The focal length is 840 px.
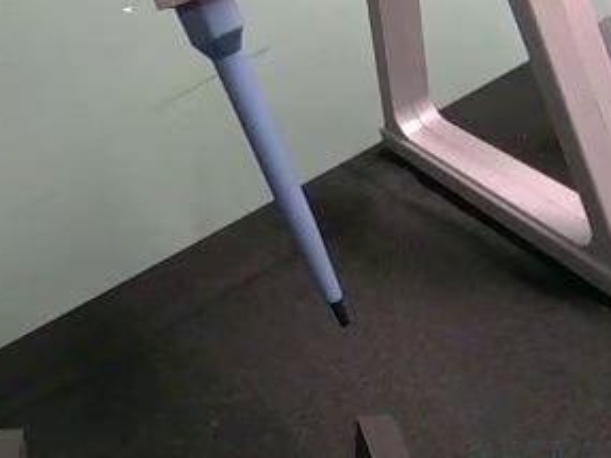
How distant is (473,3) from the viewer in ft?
2.80

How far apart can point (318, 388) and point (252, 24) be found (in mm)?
473

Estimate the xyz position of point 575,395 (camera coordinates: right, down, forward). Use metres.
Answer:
(0.089, 0.054, 0.311)

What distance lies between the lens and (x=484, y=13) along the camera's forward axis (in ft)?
2.84

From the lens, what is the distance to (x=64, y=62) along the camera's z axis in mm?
673

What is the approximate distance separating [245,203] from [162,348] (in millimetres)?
448

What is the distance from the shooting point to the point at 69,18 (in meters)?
0.66

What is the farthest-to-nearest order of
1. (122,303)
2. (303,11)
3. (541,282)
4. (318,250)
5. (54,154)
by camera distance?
(303,11)
(54,154)
(122,303)
(541,282)
(318,250)

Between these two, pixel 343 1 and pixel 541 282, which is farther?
pixel 343 1

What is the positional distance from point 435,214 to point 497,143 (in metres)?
0.07

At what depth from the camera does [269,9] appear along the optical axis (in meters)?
0.74

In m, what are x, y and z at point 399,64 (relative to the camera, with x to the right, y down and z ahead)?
(0.045, -0.081, 0.421)

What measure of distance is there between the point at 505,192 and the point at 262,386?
134 millimetres

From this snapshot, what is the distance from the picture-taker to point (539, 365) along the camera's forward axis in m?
0.32

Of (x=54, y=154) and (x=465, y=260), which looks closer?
(x=465, y=260)

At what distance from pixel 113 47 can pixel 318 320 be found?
1.338 feet

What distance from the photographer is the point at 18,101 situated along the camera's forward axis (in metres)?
0.67

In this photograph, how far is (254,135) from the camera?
0.25m

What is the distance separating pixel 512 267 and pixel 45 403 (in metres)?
0.21

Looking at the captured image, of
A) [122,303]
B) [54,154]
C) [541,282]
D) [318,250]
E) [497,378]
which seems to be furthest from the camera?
[54,154]

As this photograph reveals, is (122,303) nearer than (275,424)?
No

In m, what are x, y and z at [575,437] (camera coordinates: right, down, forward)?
(0.085, 0.065, 0.298)

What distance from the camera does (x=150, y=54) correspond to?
70.9cm
